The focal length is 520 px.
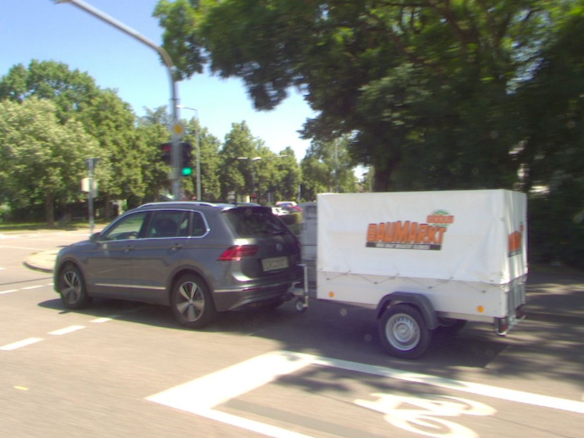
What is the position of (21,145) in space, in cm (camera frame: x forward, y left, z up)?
(4438, 2307, 605)

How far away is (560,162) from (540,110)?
1.12 metres

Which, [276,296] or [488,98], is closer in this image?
[276,296]

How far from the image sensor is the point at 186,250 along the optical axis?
22.4ft

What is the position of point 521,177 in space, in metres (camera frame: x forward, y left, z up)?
(11.82, -5.31, 0.92)

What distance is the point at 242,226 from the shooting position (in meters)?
6.59

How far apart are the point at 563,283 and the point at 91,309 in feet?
26.2

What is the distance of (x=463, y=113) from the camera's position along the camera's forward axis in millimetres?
11661

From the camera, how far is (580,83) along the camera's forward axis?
1006cm

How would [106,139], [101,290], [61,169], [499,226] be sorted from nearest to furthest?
[499,226] → [101,290] → [61,169] → [106,139]

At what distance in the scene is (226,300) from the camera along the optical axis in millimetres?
6444

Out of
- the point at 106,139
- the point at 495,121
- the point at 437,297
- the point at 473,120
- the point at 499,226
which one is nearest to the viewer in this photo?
the point at 499,226

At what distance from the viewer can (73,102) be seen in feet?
220

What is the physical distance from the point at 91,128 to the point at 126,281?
178 feet

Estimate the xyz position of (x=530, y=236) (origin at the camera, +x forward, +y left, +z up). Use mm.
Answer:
(4782, -2222, -156)

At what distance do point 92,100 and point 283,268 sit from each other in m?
69.7

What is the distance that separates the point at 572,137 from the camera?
34.4 ft

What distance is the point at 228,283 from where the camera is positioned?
253 inches

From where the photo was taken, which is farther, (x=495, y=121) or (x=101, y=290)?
(x=495, y=121)

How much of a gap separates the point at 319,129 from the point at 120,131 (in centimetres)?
3044

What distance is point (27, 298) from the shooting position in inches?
370

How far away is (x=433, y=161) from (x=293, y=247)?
6.26m

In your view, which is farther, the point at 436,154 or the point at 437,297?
the point at 436,154
